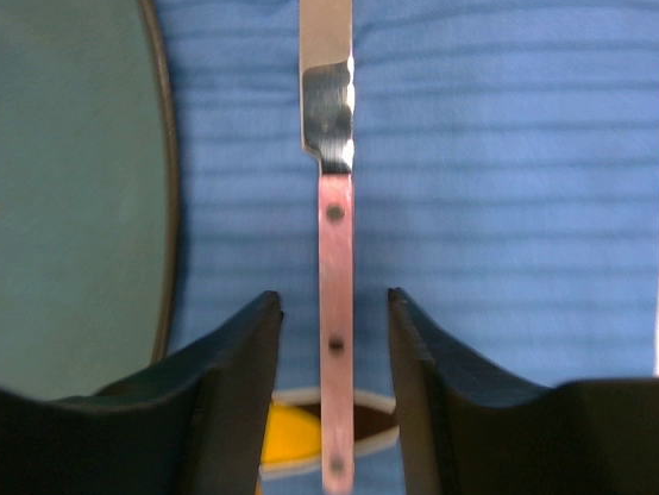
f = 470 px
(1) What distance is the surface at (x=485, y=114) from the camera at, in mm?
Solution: Along the camera's viewing axis, the surface at (x=485, y=114) is 144 millimetres out.
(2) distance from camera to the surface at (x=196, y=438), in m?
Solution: The surface at (x=196, y=438) lies at roughly 0.068 metres from the camera.
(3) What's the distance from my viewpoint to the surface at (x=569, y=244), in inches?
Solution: Along the camera's viewing axis, the surface at (x=569, y=244) is 5.9 inches out.
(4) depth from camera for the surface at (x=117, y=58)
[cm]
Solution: The z-distance from the camera to the surface at (x=117, y=58) is 15.0 centimetres.
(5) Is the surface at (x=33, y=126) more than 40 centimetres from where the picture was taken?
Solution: nope
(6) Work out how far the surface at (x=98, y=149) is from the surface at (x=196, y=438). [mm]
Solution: The distance from the surface at (x=98, y=149) to the surface at (x=196, y=438) is 122 millimetres.
